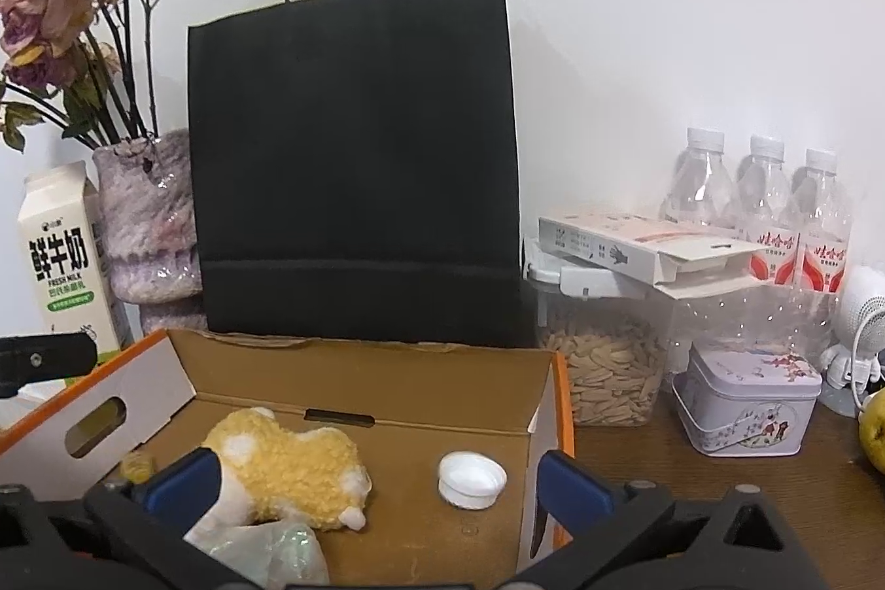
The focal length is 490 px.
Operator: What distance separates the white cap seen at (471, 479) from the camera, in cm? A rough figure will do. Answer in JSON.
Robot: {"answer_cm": 28}
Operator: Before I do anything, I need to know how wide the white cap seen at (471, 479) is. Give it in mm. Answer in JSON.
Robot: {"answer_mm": 42}
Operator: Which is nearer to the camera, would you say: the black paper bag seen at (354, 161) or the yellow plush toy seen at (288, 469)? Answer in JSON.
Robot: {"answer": "yellow plush toy"}
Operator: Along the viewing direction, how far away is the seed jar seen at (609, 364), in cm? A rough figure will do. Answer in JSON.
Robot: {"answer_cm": 32}
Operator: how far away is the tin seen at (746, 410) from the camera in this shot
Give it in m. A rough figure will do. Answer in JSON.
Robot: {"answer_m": 0.26}
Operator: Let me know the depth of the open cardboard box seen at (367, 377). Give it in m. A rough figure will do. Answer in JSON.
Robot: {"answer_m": 0.36}
